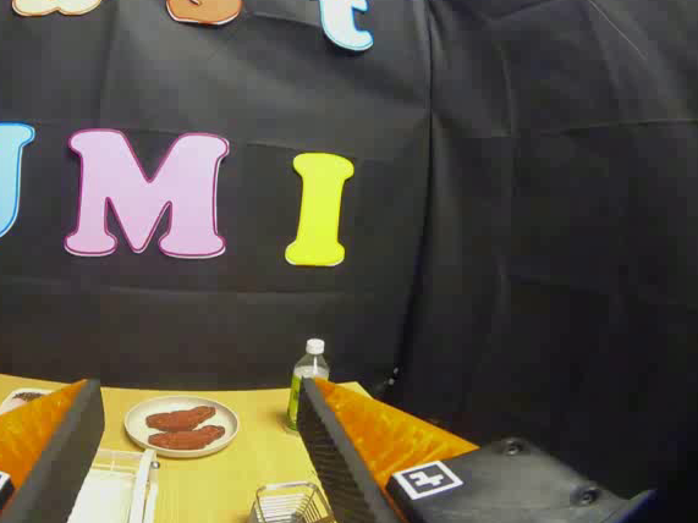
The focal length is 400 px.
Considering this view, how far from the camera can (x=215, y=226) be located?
2.648 feet

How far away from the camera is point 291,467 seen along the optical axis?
1.846 ft

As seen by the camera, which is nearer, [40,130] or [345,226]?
[40,130]

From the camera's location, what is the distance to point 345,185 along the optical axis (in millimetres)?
960

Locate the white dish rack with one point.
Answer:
(113, 517)

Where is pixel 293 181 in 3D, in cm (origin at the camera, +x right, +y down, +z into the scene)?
(-12.1, -20.8, 88.9)

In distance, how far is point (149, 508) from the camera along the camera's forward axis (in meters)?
0.381

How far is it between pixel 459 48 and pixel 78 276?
3.959 feet

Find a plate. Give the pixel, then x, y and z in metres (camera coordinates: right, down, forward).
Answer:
(182,427), at (-0.257, 0.337, 0.595)

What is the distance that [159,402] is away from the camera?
2.122 ft

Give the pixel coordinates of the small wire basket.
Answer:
(290, 521)

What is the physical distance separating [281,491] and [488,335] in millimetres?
666

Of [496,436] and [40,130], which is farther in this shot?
[496,436]

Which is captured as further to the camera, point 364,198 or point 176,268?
point 364,198

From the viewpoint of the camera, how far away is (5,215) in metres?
0.569

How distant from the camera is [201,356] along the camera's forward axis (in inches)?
32.74

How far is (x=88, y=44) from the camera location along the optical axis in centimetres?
60.0

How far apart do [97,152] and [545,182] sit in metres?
1.005

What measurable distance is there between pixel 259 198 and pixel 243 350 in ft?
1.306

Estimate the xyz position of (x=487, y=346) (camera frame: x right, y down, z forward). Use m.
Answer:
(0.368, 0.247, 0.971)
